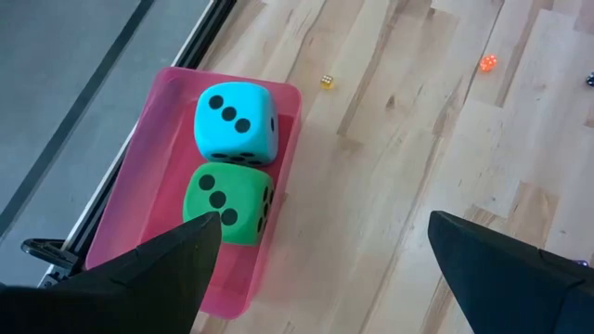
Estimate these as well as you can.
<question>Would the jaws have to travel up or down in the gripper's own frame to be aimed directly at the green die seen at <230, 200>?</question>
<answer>down</answer>
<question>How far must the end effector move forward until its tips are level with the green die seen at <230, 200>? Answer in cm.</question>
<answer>about 17.4 centimeters</answer>
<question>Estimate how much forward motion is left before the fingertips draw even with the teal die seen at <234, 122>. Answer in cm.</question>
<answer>about 22.1 centimeters</answer>
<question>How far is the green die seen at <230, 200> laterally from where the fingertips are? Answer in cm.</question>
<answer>7.9 centimeters to the left</answer>
